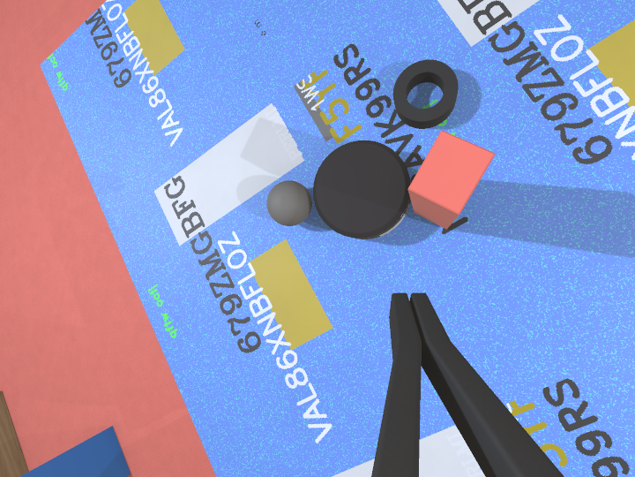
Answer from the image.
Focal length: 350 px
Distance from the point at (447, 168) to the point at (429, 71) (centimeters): 15
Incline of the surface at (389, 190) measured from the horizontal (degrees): 0
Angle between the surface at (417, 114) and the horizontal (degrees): 0
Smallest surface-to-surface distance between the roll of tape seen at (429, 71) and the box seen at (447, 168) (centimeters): 4
